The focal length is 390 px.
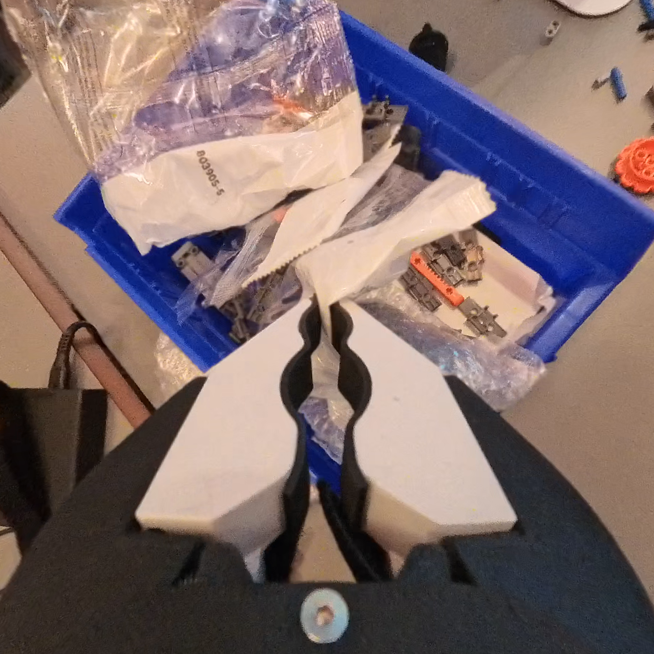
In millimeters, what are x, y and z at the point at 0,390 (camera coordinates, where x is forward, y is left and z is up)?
(283, 237, -47)

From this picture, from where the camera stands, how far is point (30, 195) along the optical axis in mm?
391

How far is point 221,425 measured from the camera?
0.08 metres

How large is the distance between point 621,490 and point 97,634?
32.1 centimetres

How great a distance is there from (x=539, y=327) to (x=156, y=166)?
0.867 ft

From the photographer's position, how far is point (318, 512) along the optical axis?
0.29 m

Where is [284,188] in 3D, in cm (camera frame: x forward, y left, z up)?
(24.8, 2.6, 8.5)

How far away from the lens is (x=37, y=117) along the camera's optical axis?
0.41m

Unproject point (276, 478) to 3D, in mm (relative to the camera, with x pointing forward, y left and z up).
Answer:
(69, 9, -27)

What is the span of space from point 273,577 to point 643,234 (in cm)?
31.7

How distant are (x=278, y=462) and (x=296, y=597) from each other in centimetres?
2.6

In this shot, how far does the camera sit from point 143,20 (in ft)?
0.72

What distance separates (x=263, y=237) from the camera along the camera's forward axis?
0.22 metres

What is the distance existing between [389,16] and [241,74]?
7.47 inches

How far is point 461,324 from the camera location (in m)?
0.28

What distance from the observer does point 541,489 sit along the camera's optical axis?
2.67 inches

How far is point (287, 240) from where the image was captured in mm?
174
